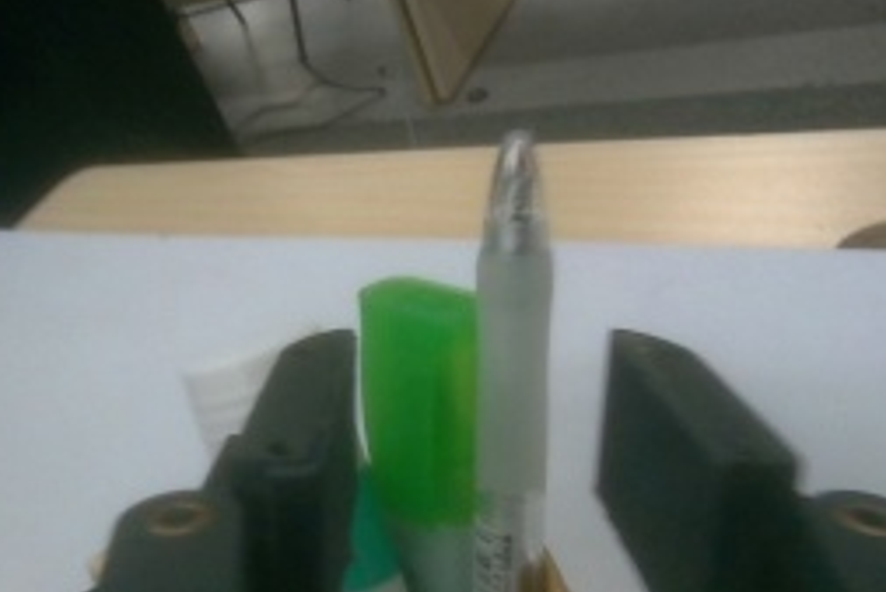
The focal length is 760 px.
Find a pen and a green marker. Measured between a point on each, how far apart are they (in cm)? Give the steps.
Pen: pixel (513, 271), depth: about 11.1 cm
Green marker: pixel (414, 313), depth: about 12.5 cm
Offset in the image plane: about 1.5 cm
Depth offset = 12.5 - 11.1 = 1.4 cm
Straight-line distance = sqrt(offset in the image plane^2 + depth offset^2) = sqrt(1.5^2 + 1.4^2) = 2.1 cm
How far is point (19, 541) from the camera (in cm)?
29.6
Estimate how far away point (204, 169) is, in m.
0.51
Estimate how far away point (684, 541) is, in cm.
7.8
